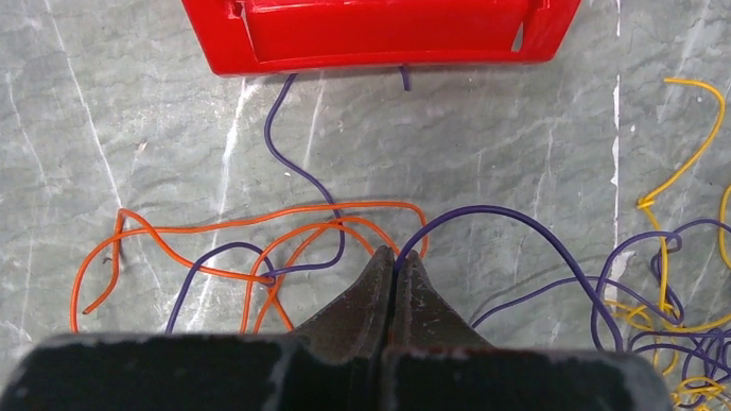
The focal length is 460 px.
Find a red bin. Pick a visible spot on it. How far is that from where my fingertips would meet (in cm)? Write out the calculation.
Where the fingertips would meet: at (401, 257), depth ≈ 14.9 cm
Red bin: at (288, 15), depth ≈ 13.6 cm
Ahead = object depth − fingertip depth = 13.6 − 14.9 = -1.3 cm
Right of the fingertips ≈ -3.3 cm
Down from the fingertips ≈ -7.4 cm
Distance = √(ahead² + right² + down²) = √((-1.3)² + (-3.3)² + (-7.4)²) = 8.2 cm
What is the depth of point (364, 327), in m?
0.083
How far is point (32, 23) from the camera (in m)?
0.163
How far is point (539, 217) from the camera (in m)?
0.211
